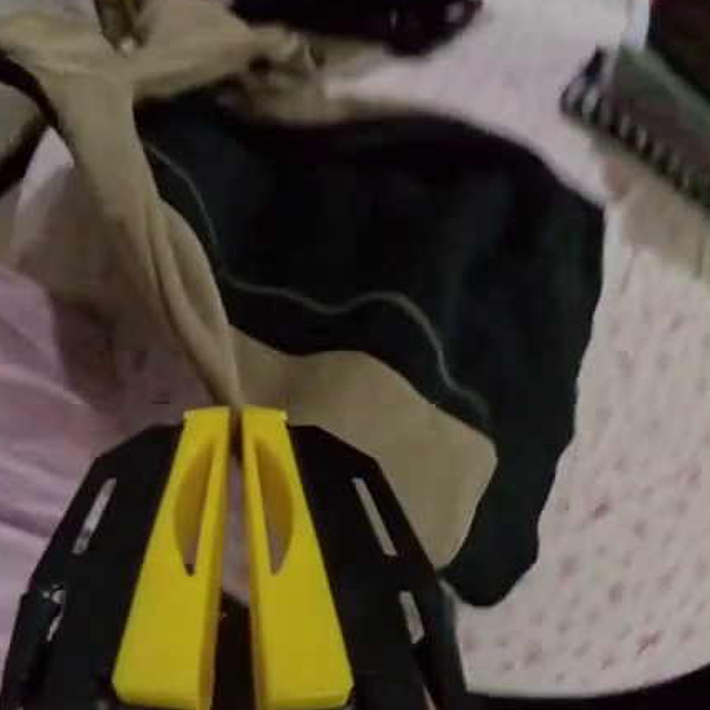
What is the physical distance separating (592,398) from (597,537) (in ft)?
0.452

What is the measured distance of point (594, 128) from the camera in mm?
662

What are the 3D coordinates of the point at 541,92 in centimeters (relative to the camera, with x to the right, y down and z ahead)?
(32.6, -42.8, 70.3)

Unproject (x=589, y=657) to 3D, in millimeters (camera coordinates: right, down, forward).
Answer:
(232, 258, 353)

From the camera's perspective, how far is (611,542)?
1.314 ft

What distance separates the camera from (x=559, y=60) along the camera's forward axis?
2.490ft

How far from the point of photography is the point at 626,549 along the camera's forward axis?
1.304 ft

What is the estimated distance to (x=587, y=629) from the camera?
365 mm

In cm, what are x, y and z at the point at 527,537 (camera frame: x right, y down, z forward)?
(16.3, 15.6, 39.6)

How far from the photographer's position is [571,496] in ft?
1.374

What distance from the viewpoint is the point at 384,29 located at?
2.348 feet

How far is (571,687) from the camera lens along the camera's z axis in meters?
0.342

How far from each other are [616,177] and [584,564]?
518 millimetres

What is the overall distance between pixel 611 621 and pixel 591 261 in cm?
37.4

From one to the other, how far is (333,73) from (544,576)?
29.63 inches

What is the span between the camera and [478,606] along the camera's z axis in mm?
371
